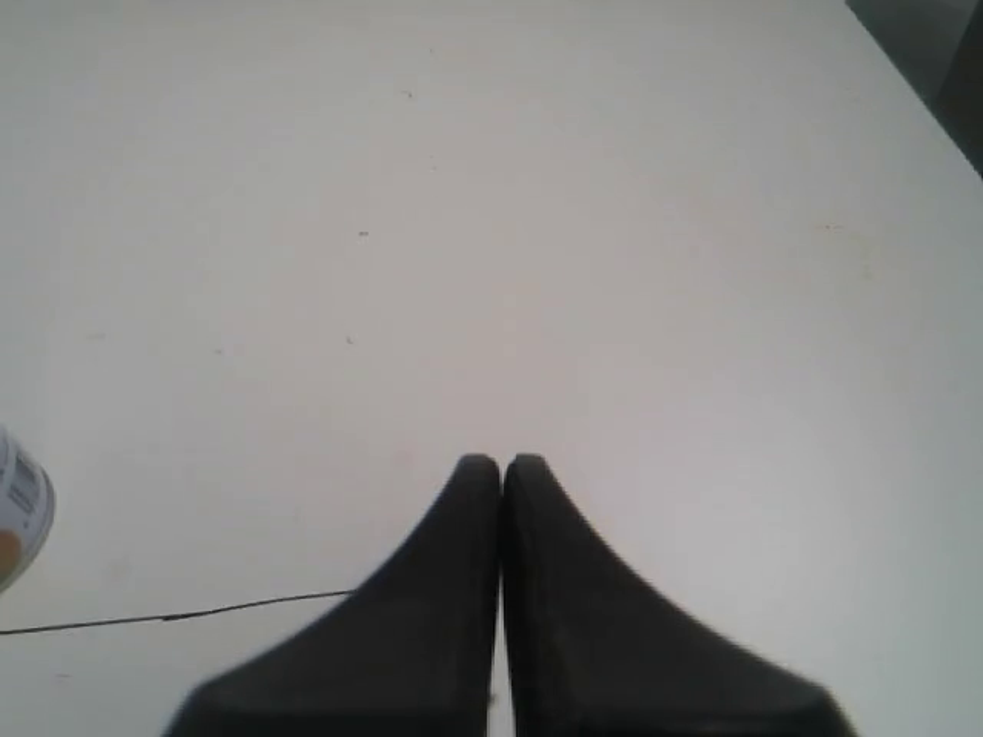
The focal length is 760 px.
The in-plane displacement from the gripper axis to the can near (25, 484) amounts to 144 mm left and 51 mm down.
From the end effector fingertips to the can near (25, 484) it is 187 mm.
